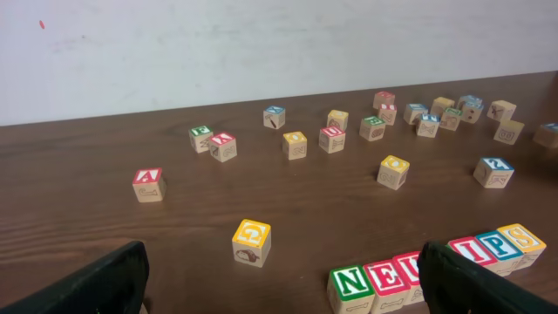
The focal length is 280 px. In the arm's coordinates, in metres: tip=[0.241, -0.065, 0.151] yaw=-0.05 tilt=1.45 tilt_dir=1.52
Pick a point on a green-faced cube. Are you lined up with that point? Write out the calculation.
Green-faced cube: at (200, 133)
Spot straight below the gripper: below the image
Error right in the image ≈ -0.122 m
Error up in the image ≈ 0.327 m
Image right, in the arm's axes = (cos(yaw), sin(yaw)) = (cos(-0.05), sin(-0.05)) = (0.999, -0.050)
Image up, in the arm's axes = (-sin(yaw), cos(yaw)) = (0.050, 0.999)
Move = error right × image right + error up × image up = -0.122 × (0.999, -0.050) + 0.327 × (0.050, 0.999) = (-0.106, 0.333) m
New position = tip + move = (0.241, -0.065) + (-0.106, 0.333) = (0.135, 0.268) m
Length of the move = √((-0.106)² + 0.333²) = 0.349 m
Lined up (within 0.02 m)? 0.349 ≥ 0.02, so no
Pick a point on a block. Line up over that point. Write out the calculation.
Block: at (253, 235)
Spot straight below the gripper: below the image
Error right in the image ≈ -0.023 m
Error up in the image ≈ 0.127 m
Image right, in the arm's axes = (cos(yaw), sin(yaw)) = (cos(-0.05), sin(-0.05)) = (0.999, -0.050)
Image up, in the arm's axes = (-sin(yaw), cos(yaw)) = (0.050, 0.999)
Move = error right × image right + error up × image up = -0.023 × (0.999, -0.050) + 0.127 × (0.050, 0.999) = (-0.017, 0.128) m
New position = tip + move = (0.241, -0.065) + (-0.017, 0.128) = (0.224, 0.063) m
Length of the move = √((-0.017)² + 0.128²) = 0.129 m
Already lined up (within 0.02 m)? 0.129 ≥ 0.02, so no
